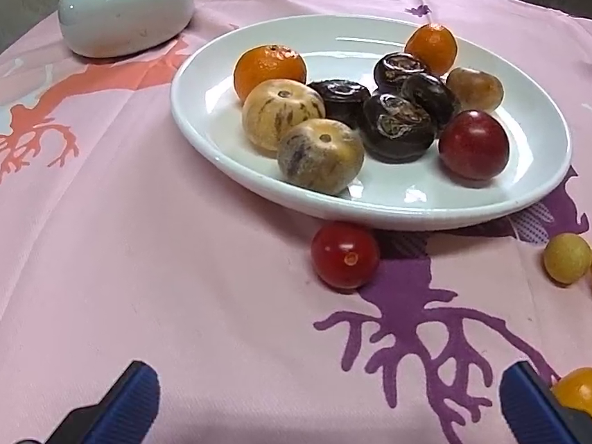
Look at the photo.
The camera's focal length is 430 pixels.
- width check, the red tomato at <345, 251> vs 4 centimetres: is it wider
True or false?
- False.
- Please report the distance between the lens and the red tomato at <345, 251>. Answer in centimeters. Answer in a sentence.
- The red tomato at <345, 251> sits about 17.4 centimetres away.
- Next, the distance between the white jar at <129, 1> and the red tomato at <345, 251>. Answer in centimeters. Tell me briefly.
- Estimated: 30.2 centimetres.
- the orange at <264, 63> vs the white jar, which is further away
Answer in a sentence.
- That would be the white jar.
